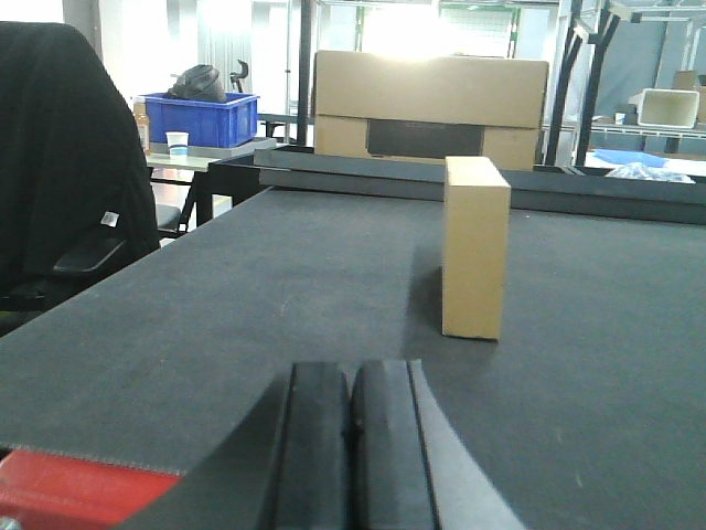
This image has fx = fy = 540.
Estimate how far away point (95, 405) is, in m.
0.394
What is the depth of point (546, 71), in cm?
109.7
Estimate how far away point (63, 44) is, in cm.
98.5
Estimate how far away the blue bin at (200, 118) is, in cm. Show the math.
Real size ≈ 14.3 cm
Endpoints: (200, 102), (200, 145)
Size in pixels = 145 - 102 = 43 px
Depth = focal length · real size / size in pixels = 540 · 14.3 / 43 = 179.6 cm
